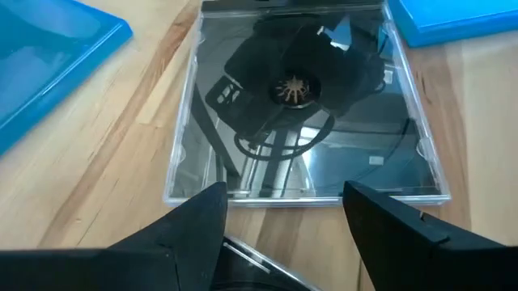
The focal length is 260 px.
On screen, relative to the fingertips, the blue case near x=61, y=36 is higher.
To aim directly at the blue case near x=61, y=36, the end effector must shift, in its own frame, up.
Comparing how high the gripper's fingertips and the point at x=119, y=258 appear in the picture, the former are higher.
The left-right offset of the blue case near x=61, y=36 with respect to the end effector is 14.9cm to the left.
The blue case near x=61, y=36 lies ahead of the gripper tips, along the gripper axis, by 9.7cm.
